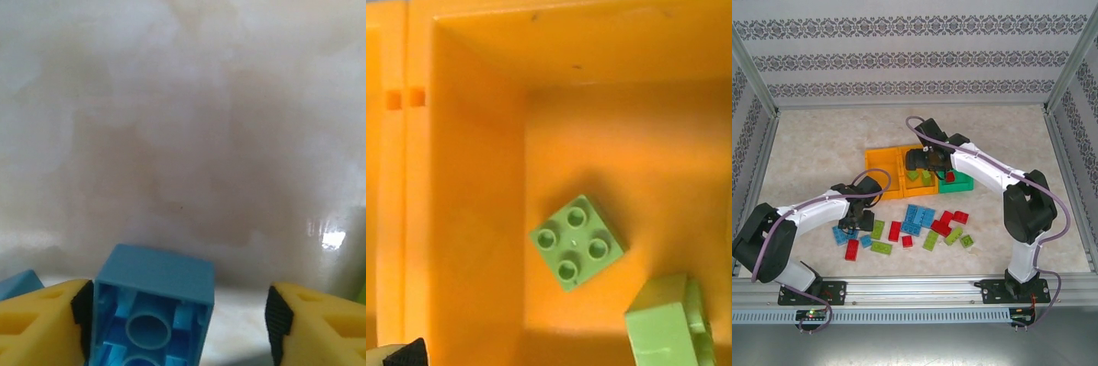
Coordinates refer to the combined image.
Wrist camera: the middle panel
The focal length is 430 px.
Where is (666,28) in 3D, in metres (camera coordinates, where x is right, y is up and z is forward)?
(0.039, 0.051, 0.142)

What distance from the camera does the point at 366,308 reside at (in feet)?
0.794

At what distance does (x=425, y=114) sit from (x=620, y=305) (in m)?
0.119

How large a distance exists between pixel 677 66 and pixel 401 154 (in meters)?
0.113

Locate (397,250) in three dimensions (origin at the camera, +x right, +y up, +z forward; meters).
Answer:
(-0.050, -0.022, 0.147)

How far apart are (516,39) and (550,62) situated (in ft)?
0.086

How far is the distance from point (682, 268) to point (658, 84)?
0.085 meters

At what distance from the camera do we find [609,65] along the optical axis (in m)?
0.179

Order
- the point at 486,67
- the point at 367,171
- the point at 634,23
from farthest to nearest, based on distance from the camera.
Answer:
the point at 367,171, the point at 486,67, the point at 634,23

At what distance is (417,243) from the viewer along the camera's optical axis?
145 mm

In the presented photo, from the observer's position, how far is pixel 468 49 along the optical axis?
165mm

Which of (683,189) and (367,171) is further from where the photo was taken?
(367,171)

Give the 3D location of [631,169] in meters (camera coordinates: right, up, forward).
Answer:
(0.039, 0.006, 0.198)

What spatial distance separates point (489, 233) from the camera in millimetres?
180

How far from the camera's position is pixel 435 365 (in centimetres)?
14.4

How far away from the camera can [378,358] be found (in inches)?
3.29

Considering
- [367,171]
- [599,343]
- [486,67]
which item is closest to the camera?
[486,67]

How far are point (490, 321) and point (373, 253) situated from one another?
0.097 m

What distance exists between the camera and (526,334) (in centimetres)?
20.8

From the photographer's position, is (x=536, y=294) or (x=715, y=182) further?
(x=536, y=294)

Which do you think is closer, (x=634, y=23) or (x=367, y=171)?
(x=634, y=23)

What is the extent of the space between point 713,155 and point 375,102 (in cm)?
18.0

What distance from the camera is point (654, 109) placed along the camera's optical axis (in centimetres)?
19.7
